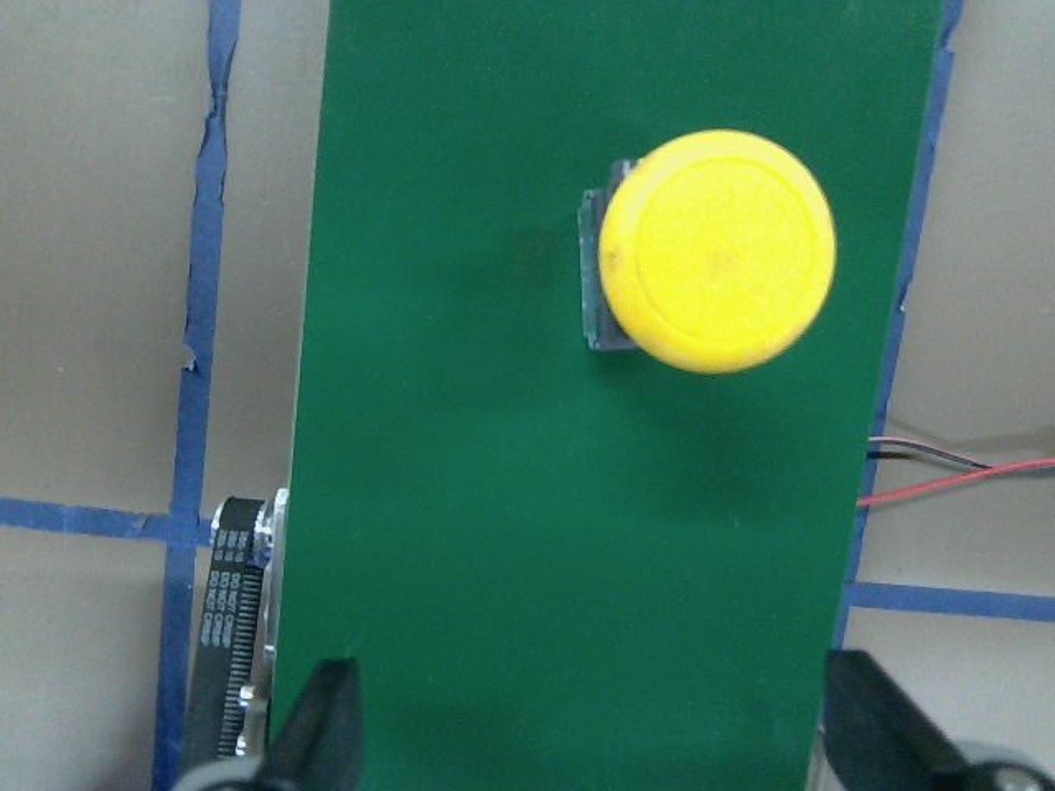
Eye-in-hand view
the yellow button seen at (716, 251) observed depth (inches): 5.5
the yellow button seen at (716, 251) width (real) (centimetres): 4.3
